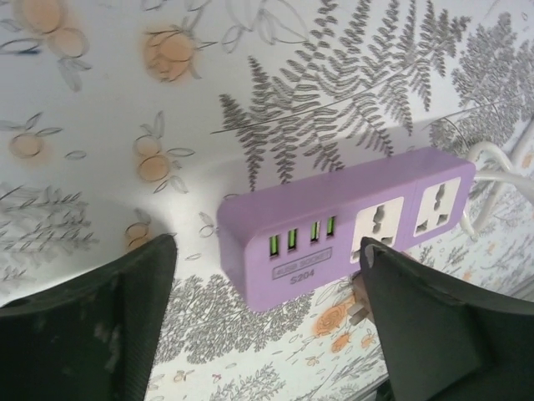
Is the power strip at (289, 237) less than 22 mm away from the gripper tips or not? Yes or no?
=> yes
